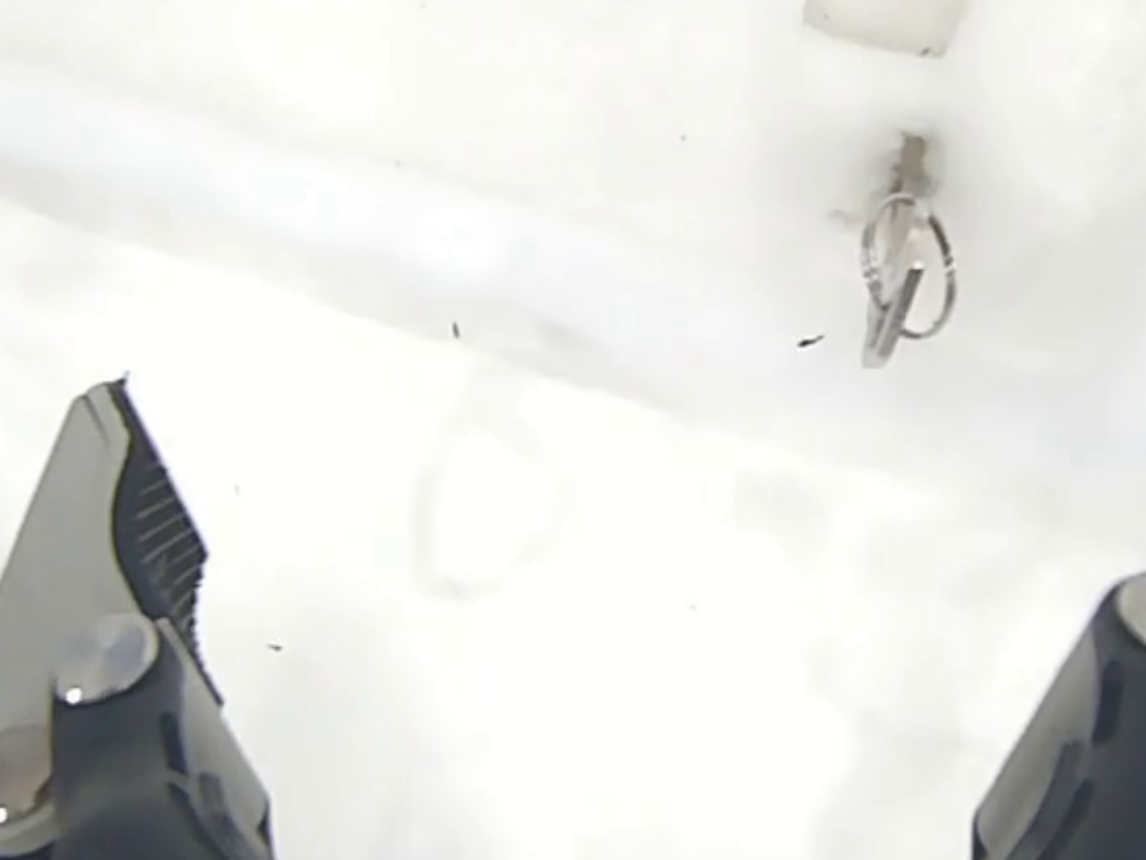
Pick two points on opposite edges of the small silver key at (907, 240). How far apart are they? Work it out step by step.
True size ≈ 3.2 cm
Edge pixels: (905, 133), (910, 338)
Size in the image = √((910 − 905)² + (338 − 133)²) = 205 px
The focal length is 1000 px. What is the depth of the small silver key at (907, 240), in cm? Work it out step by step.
Depth = focal length × true size ÷ size in the image = 1000 × 3.2 ÷ 205 = 15.6 cm
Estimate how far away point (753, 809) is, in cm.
24.7
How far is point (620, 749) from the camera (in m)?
0.250
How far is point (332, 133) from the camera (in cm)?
16.2
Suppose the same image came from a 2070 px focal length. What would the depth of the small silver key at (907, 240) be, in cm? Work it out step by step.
Depth = focal length × true size ÷ size in the image = 2070 × 3.2 ÷ 205 = 32.3 cm
